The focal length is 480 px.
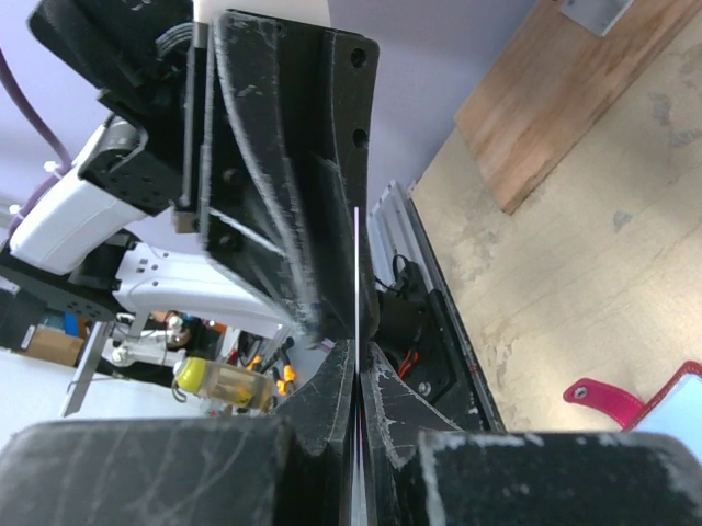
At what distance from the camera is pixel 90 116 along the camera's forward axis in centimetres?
66.4

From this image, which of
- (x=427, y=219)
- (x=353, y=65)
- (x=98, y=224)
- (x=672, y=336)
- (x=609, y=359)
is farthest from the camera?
(x=427, y=219)

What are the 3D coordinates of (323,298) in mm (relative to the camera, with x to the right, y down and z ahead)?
(-10, 13, 170)

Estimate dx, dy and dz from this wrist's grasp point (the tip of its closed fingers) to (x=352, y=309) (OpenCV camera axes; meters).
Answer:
(-0.002, -0.012, 0.023)

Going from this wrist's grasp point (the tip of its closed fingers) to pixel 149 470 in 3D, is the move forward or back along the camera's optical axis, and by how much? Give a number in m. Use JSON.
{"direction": "back", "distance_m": 0.116}

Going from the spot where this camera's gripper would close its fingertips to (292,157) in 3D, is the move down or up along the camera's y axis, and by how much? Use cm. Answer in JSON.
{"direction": "up", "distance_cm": 7.0}

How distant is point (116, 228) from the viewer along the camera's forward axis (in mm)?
382

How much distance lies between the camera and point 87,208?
1.185 feet

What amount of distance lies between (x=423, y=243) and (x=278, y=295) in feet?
1.510

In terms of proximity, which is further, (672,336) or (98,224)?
(98,224)

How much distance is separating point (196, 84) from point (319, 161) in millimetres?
61

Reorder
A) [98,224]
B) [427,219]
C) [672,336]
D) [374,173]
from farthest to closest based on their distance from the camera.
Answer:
[374,173], [427,219], [98,224], [672,336]

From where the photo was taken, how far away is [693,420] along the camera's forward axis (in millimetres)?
258

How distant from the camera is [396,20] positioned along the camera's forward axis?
61.7 cm

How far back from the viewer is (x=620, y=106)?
40.2cm

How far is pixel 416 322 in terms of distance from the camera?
0.536m

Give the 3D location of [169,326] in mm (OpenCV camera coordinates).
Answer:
(-555, 193, 1468)

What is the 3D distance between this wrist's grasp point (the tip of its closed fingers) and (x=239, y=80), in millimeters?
108

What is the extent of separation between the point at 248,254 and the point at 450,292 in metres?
0.369

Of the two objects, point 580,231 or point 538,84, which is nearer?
point 580,231

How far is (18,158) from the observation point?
70.9cm

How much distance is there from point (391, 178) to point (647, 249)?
475 mm

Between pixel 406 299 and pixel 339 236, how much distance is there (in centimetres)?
42.9

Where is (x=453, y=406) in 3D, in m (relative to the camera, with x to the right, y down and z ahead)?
(0.099, 0.138, 0.454)

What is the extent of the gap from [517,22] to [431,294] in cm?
37.6

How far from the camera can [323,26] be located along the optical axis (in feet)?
0.632
